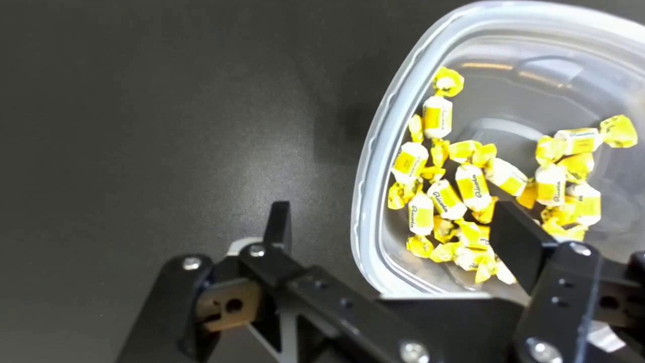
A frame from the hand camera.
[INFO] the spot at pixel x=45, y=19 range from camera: 0.241 meters
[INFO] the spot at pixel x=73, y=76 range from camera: 0.248 meters
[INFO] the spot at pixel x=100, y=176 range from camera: 0.263 meters
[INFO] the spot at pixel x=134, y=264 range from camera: 0.277 meters
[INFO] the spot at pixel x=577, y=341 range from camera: 0.070 meters
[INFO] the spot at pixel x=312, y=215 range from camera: 0.255 meters
